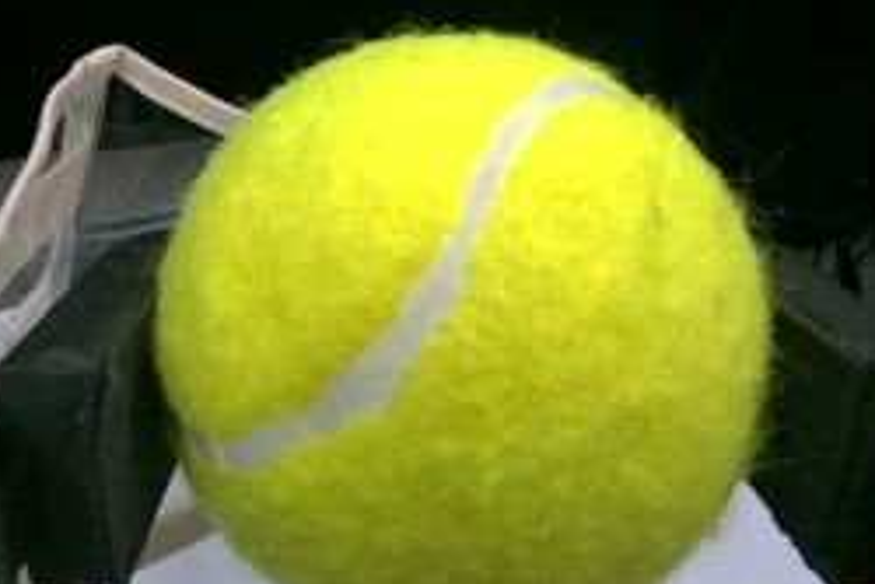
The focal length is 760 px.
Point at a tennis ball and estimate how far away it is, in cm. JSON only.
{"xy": [463, 292], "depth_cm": 6.0}
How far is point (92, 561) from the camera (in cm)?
7.0
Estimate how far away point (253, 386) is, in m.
0.067
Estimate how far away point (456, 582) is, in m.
0.065
